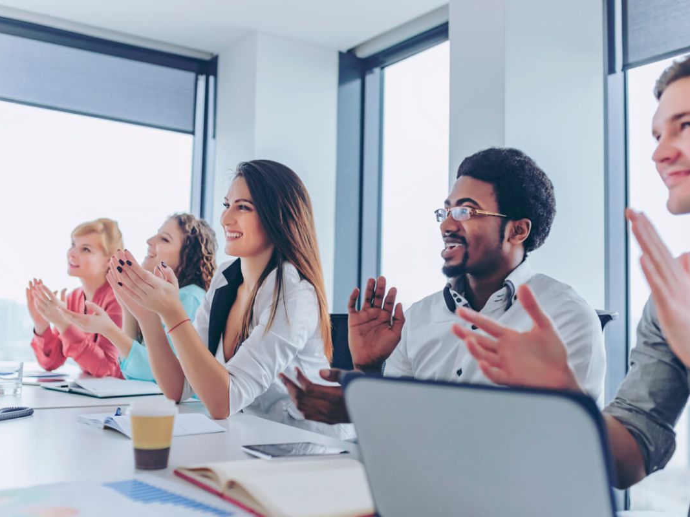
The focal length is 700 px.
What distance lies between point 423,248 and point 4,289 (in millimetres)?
2380

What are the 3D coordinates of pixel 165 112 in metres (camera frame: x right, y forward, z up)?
(-1.17, 4.52, 0.95)

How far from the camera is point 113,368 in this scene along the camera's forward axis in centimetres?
278

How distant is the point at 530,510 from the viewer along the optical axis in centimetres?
65

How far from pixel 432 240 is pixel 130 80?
217 centimetres

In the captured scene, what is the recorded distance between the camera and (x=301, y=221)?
2.26 m

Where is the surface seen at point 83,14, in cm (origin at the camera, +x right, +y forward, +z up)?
(-150, 397, 140)

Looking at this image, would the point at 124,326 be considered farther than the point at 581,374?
Yes

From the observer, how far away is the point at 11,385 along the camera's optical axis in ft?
6.69

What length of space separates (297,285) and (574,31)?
1.76 metres

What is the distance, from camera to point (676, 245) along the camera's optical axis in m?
2.62

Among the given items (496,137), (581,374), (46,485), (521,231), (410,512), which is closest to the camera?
(410,512)

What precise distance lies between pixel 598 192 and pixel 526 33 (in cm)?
74

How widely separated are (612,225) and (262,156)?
2.02 metres

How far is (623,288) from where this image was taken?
2.93 m

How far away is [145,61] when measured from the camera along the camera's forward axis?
4417 mm

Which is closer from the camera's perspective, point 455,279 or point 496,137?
point 455,279

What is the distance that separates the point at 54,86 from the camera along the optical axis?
4.14 metres

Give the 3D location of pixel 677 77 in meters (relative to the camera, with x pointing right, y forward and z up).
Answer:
(0.58, 1.21, 0.32)

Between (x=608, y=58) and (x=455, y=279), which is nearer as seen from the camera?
(x=455, y=279)

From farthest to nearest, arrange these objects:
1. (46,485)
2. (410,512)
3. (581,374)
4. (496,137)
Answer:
(496,137) → (581,374) → (46,485) → (410,512)

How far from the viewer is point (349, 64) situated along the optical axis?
173 inches

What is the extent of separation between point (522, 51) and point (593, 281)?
1005 millimetres
